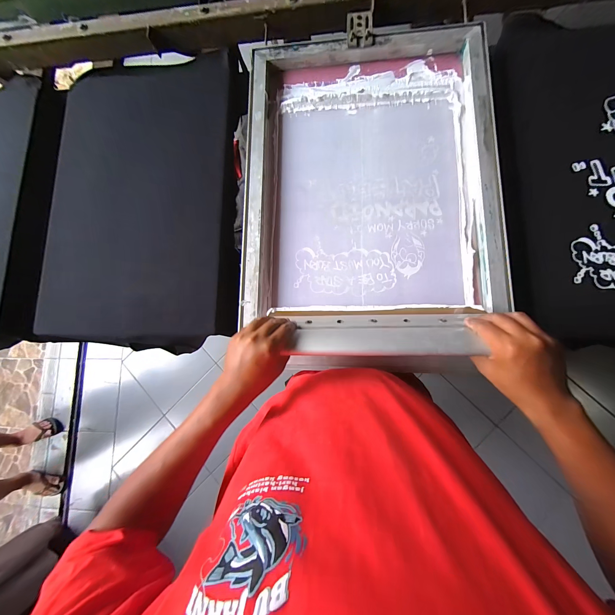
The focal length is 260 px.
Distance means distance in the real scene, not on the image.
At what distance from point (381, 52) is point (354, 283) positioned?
47.6 centimetres

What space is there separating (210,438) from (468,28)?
33.32 inches

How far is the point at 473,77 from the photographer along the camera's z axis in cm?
49.5

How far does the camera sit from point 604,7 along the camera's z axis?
59.2 cm

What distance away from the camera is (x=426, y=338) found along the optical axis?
351 mm

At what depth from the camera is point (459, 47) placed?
20.44 inches

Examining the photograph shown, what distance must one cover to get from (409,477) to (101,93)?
91.5 centimetres

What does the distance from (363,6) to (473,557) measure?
2.796 feet

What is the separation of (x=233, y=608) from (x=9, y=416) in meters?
2.214

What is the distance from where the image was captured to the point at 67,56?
25.18 inches

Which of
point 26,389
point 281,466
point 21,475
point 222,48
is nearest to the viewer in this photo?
point 281,466

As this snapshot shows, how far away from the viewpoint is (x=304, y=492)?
0.217 m

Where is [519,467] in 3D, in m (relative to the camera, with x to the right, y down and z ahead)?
(0.452, 0.342, 0.562)

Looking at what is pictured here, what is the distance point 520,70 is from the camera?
51.6 centimetres

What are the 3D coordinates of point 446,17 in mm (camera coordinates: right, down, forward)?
(290, -604, 547)

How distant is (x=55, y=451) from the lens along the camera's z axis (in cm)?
139.1

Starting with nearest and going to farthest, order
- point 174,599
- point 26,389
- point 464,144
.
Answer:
1. point 174,599
2. point 464,144
3. point 26,389

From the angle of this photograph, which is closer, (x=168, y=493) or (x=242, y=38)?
(x=168, y=493)

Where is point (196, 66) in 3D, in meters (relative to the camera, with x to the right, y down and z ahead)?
(-0.261, -0.566, 0.618)

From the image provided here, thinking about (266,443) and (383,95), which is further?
(383,95)

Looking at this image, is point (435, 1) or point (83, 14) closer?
point (435, 1)

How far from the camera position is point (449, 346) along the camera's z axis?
1.089ft

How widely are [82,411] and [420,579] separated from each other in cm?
188.8
